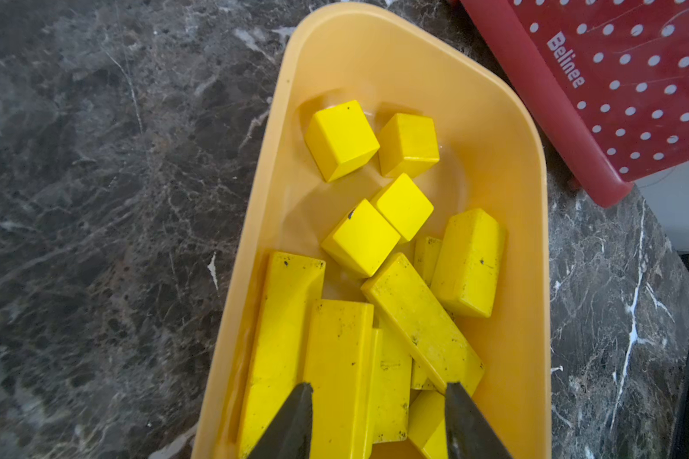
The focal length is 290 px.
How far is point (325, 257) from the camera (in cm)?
18.0
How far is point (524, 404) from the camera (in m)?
0.16
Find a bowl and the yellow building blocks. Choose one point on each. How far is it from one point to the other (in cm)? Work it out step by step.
Bowl: at (513, 128), depth ≈ 19.3 cm
Yellow building blocks: at (363, 239), depth ≈ 16.1 cm
Gap across the image ≈ 12.0 cm
Depth gap = 19.3 - 16.1 = 3.2 cm
Straight-line distance = √(gap across the image² + depth gap²) = √(12.0² + 3.2²) = 12.4 cm
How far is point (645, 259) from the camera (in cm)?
35.3
